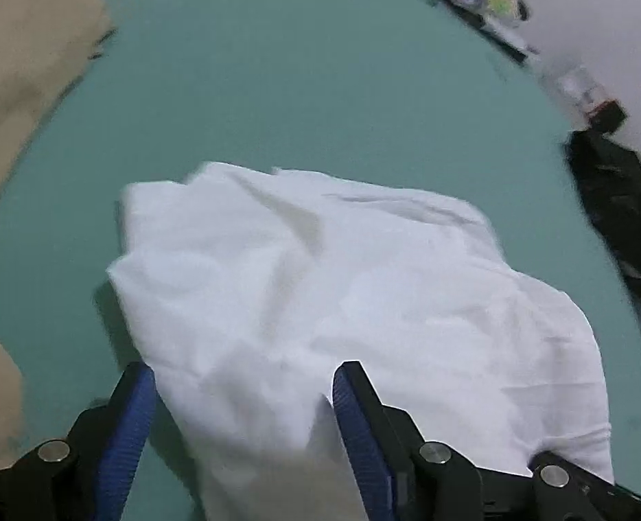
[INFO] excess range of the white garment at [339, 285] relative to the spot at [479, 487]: 110 mm
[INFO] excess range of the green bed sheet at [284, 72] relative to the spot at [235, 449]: 185 mm
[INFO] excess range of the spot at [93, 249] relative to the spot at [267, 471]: 32 mm
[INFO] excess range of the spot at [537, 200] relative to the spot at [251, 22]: 155 mm
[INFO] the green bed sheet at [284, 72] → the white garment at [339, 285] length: 206 mm
